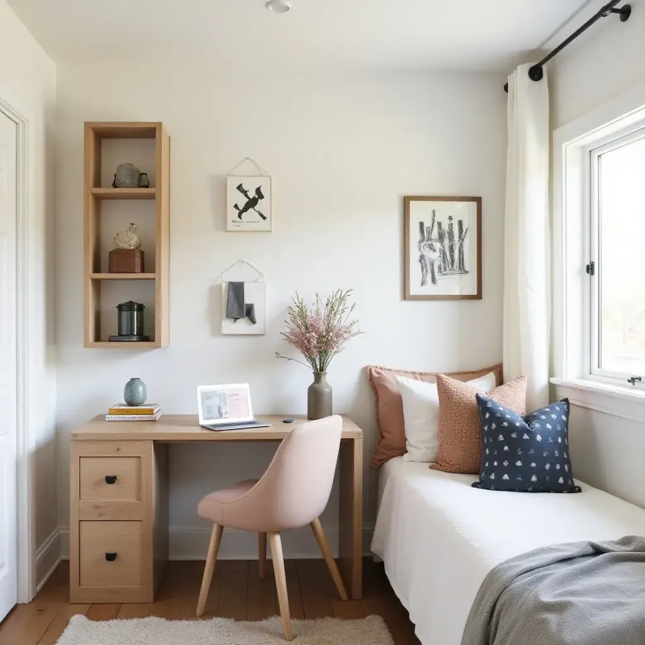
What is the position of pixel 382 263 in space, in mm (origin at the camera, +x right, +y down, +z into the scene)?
(321, -314, 3340)

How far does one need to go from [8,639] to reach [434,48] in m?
3.19

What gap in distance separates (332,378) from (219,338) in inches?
24.8

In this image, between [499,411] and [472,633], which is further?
[499,411]

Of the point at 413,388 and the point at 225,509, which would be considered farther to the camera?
the point at 413,388

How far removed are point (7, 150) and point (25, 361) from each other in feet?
3.02

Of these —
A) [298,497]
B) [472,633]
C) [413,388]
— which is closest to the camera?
[472,633]

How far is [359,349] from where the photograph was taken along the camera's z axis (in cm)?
333

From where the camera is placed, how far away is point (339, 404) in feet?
10.9

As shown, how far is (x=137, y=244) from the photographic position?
3115 millimetres

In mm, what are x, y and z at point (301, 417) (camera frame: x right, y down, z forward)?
(-108, 487, 3211)

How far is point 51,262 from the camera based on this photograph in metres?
3.16

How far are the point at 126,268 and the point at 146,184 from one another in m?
0.44

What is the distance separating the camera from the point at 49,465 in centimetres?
313

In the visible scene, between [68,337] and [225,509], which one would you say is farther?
[68,337]

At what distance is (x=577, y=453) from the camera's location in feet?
9.36

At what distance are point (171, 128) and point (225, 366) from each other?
1275 millimetres

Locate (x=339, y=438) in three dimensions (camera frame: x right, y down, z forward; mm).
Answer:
(70, 486, 2633)

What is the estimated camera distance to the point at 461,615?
5.96 feet

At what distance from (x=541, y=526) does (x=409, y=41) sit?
7.27ft

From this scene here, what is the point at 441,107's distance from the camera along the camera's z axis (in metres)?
3.35

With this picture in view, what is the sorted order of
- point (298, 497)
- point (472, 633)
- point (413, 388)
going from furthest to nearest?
1. point (413, 388)
2. point (298, 497)
3. point (472, 633)

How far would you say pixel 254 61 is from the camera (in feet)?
10.4
